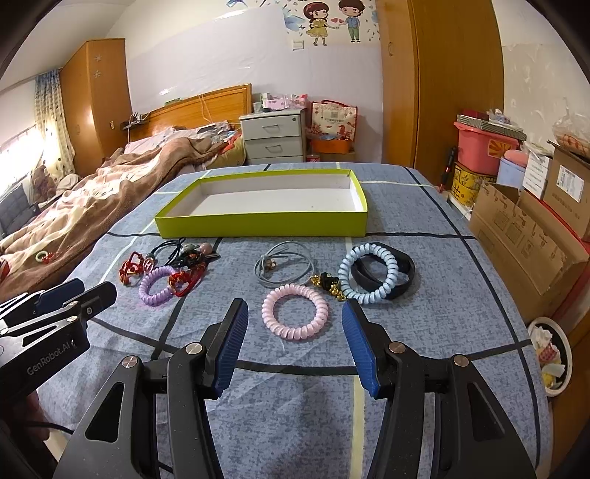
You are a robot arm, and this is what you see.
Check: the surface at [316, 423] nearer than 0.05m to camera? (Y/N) N
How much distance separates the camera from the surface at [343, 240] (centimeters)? about 25.3cm
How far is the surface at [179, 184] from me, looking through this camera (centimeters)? about 47.1cm
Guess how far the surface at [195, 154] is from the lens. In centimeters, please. about 107.3cm
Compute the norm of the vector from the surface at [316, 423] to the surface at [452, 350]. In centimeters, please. about 11.4cm
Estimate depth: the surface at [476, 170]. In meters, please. about 0.732m
